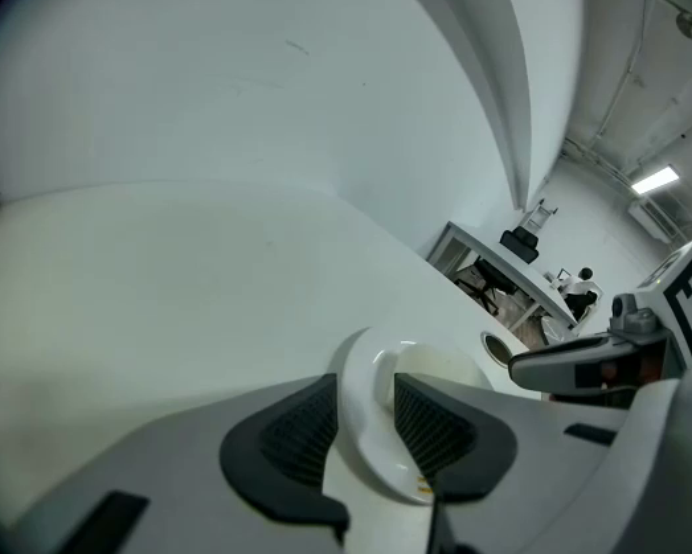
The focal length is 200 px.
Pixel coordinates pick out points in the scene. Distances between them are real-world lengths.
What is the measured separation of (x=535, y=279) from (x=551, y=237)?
359.0cm

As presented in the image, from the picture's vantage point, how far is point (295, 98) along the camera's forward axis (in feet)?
1.01

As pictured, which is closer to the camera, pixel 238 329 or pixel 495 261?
pixel 238 329

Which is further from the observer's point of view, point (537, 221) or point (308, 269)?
point (537, 221)

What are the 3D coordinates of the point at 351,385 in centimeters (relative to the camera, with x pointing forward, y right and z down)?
(12.6, 0.3, 7.4)

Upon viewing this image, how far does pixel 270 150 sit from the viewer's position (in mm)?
357

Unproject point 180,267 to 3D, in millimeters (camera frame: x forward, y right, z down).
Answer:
(158, -152, -9)

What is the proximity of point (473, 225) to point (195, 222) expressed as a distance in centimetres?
197.9

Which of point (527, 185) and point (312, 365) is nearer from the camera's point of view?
point (312, 365)

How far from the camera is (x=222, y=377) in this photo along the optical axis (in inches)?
4.25

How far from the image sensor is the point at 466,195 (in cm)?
107.7

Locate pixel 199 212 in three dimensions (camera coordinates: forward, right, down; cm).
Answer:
(23.4, -19.9, -8.7)

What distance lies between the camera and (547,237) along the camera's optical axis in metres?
2.92

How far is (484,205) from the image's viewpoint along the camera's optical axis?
1463mm

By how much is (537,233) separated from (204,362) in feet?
16.80

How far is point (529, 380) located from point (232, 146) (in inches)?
20.47

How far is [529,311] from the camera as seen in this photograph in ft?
4.93

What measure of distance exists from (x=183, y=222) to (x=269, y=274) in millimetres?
136

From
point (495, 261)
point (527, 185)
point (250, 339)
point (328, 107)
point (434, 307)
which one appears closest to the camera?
point (250, 339)

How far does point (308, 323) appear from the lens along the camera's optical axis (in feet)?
0.55

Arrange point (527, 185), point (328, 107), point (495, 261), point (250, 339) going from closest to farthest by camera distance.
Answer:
1. point (250, 339)
2. point (328, 107)
3. point (495, 261)
4. point (527, 185)

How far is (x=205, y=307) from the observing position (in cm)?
14.1

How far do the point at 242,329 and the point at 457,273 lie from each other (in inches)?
114.27
